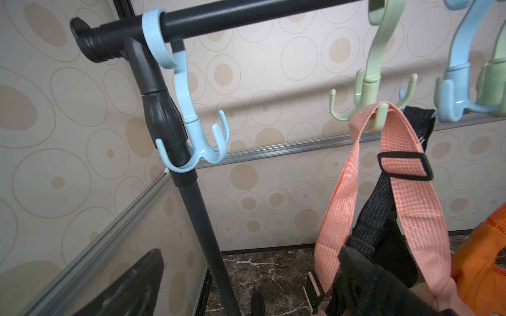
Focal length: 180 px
If this photo were turned upside down, would the strap at (369, 226) show up to the left or right of the blue hook at (213, 154)?
left
If the strap at (369, 226) slid into the blue hook at (213, 154), which way would the blue hook at (213, 154) get knocked from the camera's view, left or right?
left
